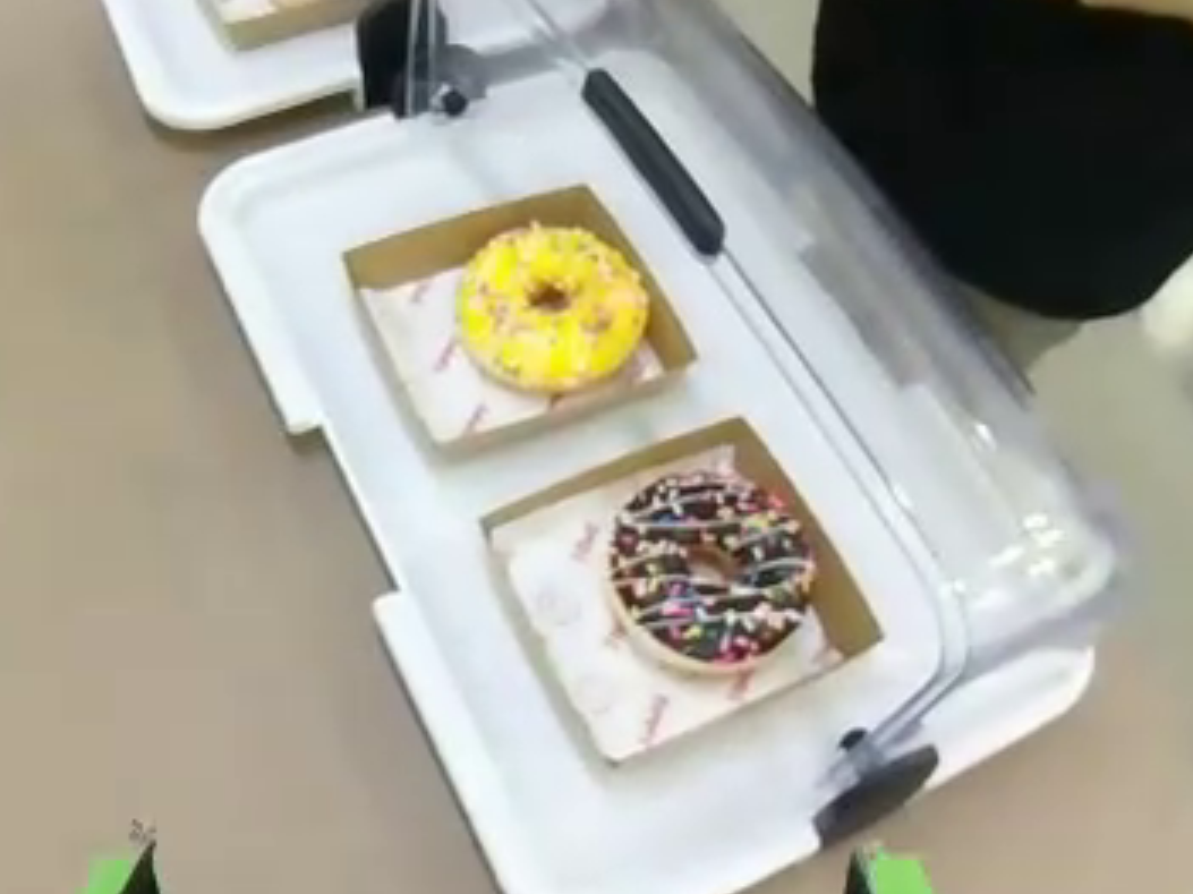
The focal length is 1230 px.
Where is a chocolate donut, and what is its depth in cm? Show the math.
Pixel: (708, 559)
Edge pixels: (610, 572), (814, 572)
Size in the image = 814 − 610 = 204 px
Real size ≈ 9.1 cm
Distance = focal length × real size / size in the image = 1230 × 9.1 / 204 = 54.9 cm
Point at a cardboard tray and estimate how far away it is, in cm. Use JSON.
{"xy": [399, 260], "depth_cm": 62.9}
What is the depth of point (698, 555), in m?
0.530
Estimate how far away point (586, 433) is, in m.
0.587
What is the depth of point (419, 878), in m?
0.503
